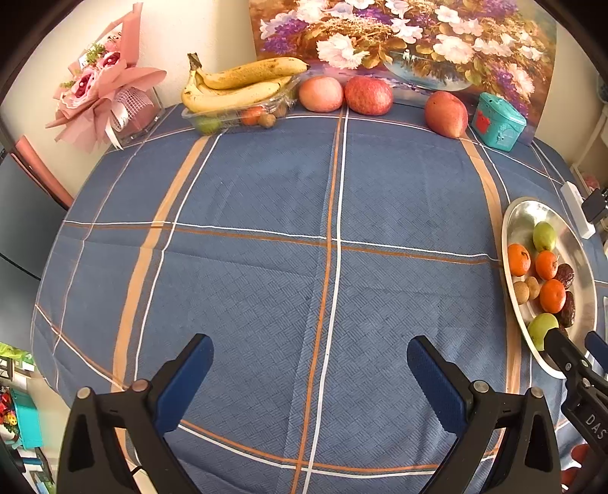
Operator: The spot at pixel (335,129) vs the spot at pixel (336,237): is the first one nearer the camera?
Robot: no
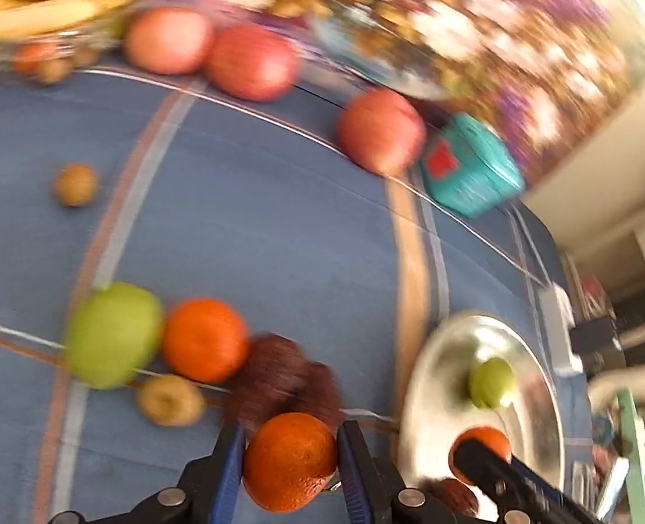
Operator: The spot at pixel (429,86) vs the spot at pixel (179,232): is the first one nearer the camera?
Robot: no
